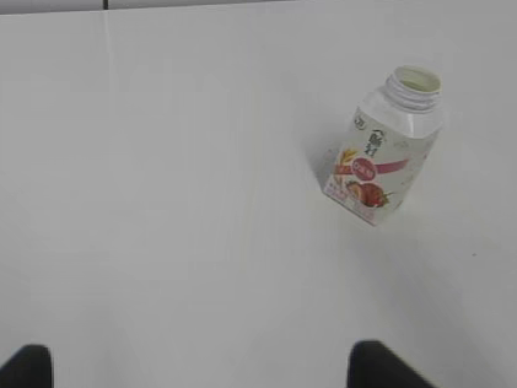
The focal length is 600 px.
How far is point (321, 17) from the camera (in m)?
0.702
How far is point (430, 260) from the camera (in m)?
0.458
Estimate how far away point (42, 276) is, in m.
0.434
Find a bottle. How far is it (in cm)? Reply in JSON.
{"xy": [399, 119], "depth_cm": 41.0}
